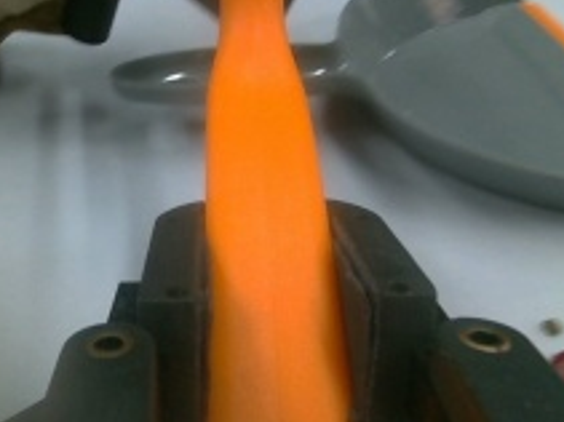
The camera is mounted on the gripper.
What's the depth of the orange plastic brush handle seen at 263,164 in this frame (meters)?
0.095

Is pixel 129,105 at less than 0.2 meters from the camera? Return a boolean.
false

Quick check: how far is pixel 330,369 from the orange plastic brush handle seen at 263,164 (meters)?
0.034

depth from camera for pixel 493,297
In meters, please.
0.223

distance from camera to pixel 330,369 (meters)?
0.082

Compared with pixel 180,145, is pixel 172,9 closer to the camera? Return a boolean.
false

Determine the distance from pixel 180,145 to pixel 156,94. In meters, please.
0.034

